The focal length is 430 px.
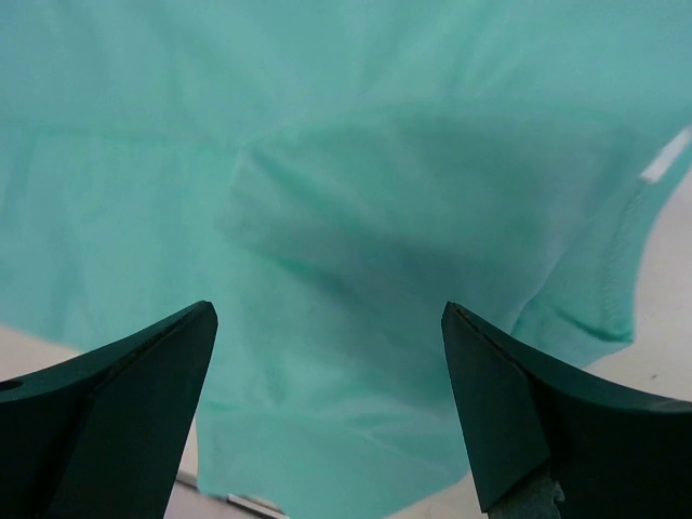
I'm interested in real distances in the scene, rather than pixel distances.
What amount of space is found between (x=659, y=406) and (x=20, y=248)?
0.364m

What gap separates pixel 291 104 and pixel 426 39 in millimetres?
68

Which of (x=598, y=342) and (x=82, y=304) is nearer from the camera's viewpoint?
(x=598, y=342)

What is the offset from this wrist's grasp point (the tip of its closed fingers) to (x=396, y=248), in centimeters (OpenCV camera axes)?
(3.2, -2.6, 6.9)

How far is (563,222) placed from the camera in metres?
0.191

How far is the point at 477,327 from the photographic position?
0.389ft

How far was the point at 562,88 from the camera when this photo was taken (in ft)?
0.561

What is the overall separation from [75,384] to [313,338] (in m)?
0.184

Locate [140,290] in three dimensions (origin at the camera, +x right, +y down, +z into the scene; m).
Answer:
(-0.137, 0.016, 0.280)

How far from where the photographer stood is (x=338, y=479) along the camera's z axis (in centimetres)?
30.1

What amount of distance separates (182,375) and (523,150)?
0.531ft

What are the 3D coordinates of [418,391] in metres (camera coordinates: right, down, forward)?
(0.043, 0.075, 0.250)

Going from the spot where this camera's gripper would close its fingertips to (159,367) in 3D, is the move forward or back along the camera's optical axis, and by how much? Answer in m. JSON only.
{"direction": "back", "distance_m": 0.044}

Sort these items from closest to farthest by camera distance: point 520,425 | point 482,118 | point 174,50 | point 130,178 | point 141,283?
point 520,425
point 482,118
point 174,50
point 130,178
point 141,283

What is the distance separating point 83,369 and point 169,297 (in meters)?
0.200

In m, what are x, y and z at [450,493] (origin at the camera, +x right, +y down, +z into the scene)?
(0.069, 0.151, 0.278)

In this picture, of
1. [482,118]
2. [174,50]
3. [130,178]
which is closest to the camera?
[482,118]

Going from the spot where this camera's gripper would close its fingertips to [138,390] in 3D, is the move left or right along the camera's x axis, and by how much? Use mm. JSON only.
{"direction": "left", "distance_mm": 41}

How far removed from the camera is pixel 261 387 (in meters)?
0.285

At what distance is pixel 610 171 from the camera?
17.8cm

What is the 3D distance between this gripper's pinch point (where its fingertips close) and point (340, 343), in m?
0.107

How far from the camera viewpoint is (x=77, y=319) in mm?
310

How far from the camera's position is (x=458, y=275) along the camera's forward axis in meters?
0.215

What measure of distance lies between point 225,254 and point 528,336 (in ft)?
0.569

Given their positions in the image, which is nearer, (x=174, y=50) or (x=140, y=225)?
(x=174, y=50)

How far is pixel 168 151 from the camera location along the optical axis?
23.2 centimetres

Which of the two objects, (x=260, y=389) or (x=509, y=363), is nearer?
(x=509, y=363)
